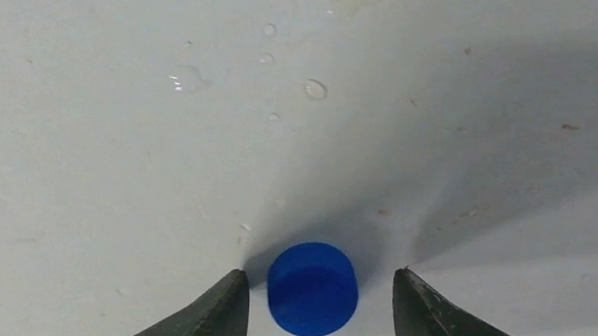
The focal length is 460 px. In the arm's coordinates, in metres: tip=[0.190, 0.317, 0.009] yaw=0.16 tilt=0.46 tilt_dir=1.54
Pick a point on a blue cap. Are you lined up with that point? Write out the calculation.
Blue cap: at (312, 282)
Going straight down, the gripper lands at: (319, 277)
Offset right in the picture ≈ -0.003 m
Offset up in the picture ≈ 0.002 m
Picture right, in the arm's axes = (cos(yaw), sin(yaw)) = (cos(0.16), sin(0.16)) = (0.987, 0.159)
Picture up, in the arm's axes = (-sin(yaw), cos(yaw)) = (-0.159, 0.987)
Move = offset right · picture right + offset up · picture up = -0.003 · (0.987, 0.159) + 0.002 · (-0.159, 0.987) = (-0.003, 0.001) m
New position = tip + move = (0.190, 0.317) + (-0.003, 0.001) = (0.187, 0.318) m
Length of the move = √((-0.003)² + 0.001²) = 0.003 m
Lined up (within 0.02 m)? 0.003 < 0.02, so yes
